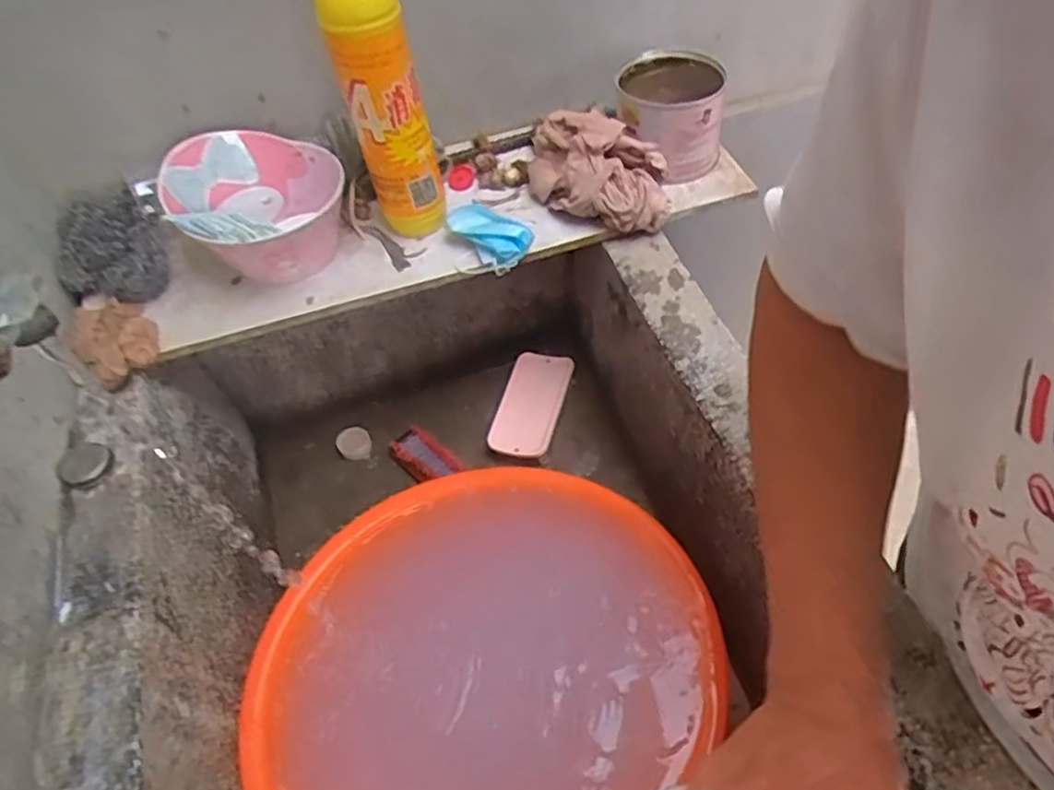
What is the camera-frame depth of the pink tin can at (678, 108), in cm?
67.3
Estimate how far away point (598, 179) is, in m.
0.60
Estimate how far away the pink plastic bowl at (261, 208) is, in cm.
60.3
